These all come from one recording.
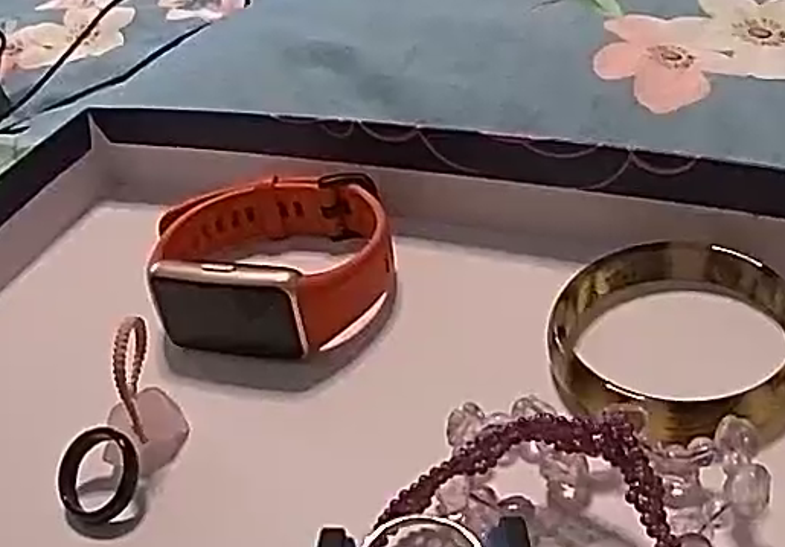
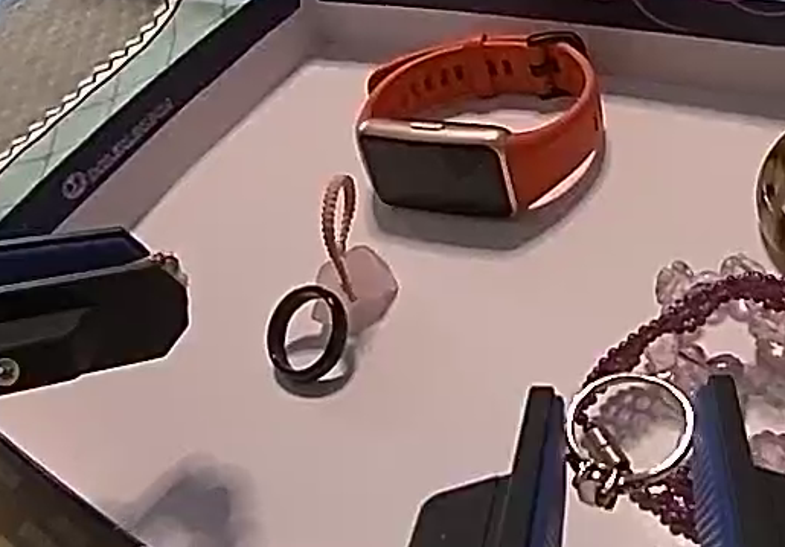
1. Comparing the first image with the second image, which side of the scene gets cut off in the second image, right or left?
Right.
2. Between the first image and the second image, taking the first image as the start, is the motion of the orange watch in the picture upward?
Yes.
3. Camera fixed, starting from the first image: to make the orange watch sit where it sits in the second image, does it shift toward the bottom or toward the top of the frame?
Toward the top.
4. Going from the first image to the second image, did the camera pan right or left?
Left.
